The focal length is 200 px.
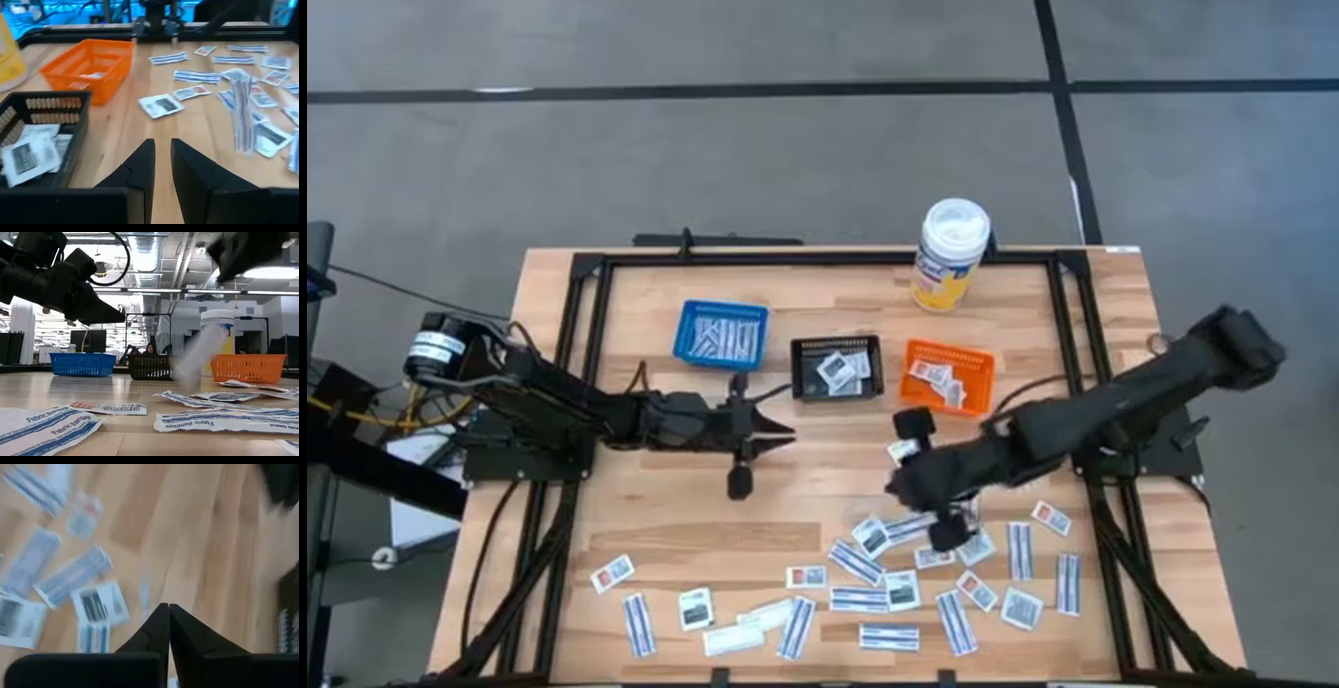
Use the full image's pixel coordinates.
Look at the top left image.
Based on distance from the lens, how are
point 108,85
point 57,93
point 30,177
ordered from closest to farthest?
point 30,177
point 57,93
point 108,85

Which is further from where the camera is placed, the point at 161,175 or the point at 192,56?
the point at 192,56

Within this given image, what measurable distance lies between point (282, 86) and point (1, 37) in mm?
498

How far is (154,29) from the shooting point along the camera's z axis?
548 mm

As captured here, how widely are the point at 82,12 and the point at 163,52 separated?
11.501 ft

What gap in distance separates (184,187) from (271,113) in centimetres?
28.3

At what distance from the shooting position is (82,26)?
0.657 metres

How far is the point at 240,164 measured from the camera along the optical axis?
9.23 inches

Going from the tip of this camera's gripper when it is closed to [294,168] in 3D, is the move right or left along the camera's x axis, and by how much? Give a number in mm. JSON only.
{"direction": "right", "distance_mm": 154}

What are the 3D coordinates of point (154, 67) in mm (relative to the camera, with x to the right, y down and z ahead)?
(10, -94, 433)

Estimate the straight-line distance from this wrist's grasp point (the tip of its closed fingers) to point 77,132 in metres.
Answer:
0.132

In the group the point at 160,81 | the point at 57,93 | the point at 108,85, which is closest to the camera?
the point at 57,93

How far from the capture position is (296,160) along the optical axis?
0.772 feet

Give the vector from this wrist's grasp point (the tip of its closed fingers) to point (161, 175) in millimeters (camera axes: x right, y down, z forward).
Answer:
(5, 51, 116)

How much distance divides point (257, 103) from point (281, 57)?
21.0cm

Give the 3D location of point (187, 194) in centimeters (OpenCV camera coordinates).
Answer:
(1.5, 3.2, 7.8)

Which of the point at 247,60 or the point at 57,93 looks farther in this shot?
the point at 247,60

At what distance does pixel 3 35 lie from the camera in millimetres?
337

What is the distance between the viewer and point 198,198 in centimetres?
6.6

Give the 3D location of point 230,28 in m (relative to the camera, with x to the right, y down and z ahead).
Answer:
(0.226, -0.232, 0.565)

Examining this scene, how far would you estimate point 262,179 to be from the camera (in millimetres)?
217

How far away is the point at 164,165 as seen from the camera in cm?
23.5

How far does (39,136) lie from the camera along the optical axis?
0.826ft

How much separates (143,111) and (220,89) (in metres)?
0.148

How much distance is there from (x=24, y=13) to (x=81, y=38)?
3682mm

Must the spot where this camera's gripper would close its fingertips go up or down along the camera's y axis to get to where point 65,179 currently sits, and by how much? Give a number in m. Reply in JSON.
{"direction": "down", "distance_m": 0.044}
